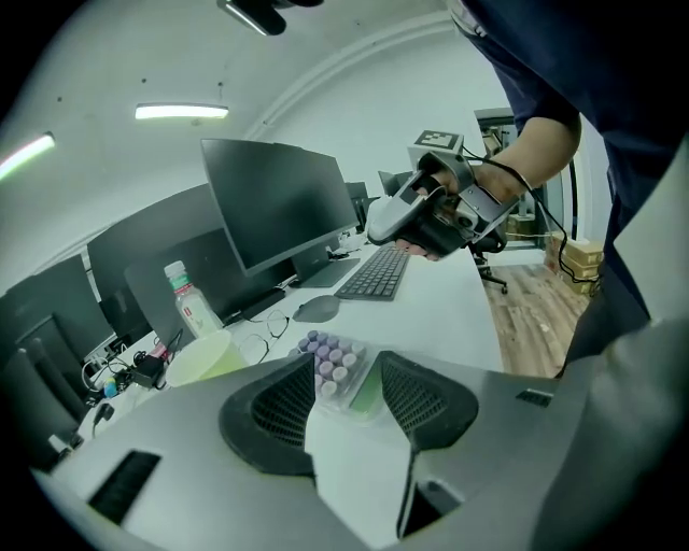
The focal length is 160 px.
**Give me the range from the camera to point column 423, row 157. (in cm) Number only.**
16

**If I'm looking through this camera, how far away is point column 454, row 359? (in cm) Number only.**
15

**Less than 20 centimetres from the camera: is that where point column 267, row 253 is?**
Nope

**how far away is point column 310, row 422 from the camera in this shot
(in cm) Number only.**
12

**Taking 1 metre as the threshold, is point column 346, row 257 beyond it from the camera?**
Nope

